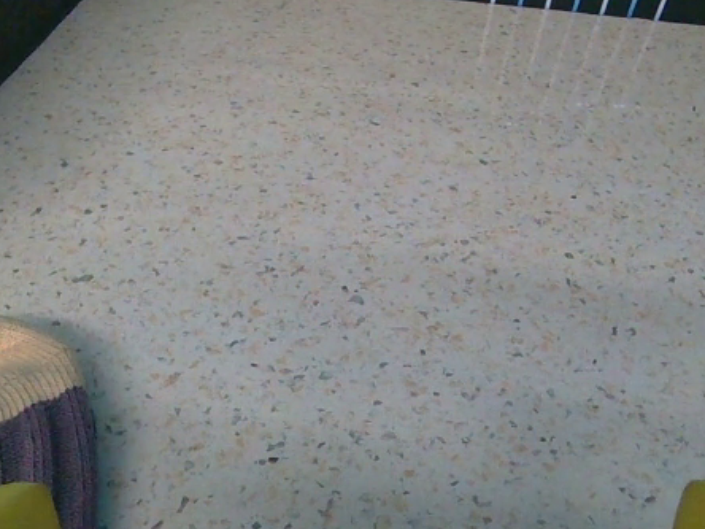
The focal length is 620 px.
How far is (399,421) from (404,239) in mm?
84

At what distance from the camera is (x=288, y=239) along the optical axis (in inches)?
9.82

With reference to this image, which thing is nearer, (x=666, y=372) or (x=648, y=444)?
(x=648, y=444)

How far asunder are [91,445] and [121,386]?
29 millimetres

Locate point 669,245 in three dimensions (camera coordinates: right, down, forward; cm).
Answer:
(13.3, -0.8, 26.0)

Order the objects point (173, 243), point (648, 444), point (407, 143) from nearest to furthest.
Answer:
point (648, 444)
point (173, 243)
point (407, 143)

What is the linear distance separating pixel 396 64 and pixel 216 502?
265 millimetres

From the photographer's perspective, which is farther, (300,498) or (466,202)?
(466,202)

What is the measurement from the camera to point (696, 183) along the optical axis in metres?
0.292

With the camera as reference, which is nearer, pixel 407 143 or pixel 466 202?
pixel 466 202

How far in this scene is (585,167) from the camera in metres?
0.296

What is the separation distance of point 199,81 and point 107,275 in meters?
0.143

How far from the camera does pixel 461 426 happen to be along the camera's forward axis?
19.3 cm

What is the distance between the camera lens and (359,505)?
0.173 m

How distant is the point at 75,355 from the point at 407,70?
9.34 inches

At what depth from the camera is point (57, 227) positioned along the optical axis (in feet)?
0.809

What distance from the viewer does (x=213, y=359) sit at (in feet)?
0.677

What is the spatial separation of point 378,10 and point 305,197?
19.7 cm

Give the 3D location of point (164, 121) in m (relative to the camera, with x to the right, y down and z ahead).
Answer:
(-0.091, -0.069, 0.303)

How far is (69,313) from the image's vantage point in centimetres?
21.7

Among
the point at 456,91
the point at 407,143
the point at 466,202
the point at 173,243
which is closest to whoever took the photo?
the point at 173,243

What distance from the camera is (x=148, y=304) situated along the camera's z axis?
222 millimetres

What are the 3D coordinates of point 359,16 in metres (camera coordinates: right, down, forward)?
(0.004, -0.156, 0.397)
